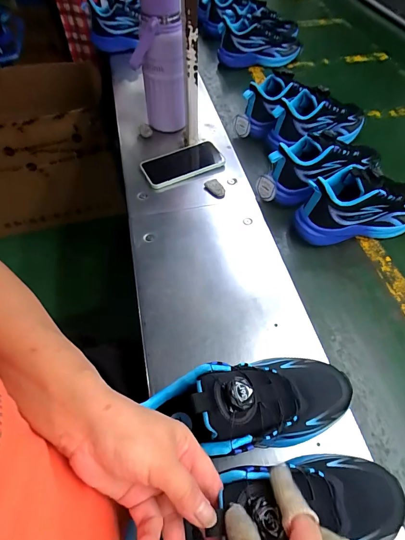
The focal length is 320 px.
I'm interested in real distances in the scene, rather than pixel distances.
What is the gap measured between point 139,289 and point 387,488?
14.56 inches

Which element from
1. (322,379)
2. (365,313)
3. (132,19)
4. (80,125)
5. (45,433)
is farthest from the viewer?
(80,125)

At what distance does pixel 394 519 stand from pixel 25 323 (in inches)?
14.41

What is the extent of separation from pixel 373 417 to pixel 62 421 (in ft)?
1.220

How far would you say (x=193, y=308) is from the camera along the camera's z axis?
0.460m

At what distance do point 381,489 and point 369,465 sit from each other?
0.070ft

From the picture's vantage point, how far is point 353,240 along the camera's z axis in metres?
0.562

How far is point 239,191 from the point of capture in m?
0.603

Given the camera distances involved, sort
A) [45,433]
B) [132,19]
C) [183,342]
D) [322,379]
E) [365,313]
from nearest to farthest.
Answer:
1. [45,433]
2. [322,379]
3. [183,342]
4. [365,313]
5. [132,19]

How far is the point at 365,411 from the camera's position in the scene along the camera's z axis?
40.3 cm

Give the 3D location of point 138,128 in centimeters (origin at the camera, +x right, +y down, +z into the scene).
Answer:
(-14.7, -32.4, 72.4)

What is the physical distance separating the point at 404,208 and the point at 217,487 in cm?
52.3

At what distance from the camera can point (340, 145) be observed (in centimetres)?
55.3

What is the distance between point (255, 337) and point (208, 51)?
984 mm

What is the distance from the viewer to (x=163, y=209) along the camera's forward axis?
23.07 inches

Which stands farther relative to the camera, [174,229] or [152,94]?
[152,94]

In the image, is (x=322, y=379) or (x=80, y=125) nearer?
(x=322, y=379)

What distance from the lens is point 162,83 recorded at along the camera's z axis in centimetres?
63.1

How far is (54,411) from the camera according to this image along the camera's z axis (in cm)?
21.8

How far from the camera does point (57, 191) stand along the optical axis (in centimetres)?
140.6

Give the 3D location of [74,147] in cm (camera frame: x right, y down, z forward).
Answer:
(-49.7, -47.9, 122.9)

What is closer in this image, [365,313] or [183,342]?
[183,342]

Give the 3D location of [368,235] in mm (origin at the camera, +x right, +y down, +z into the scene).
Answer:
(290, -61, 553)
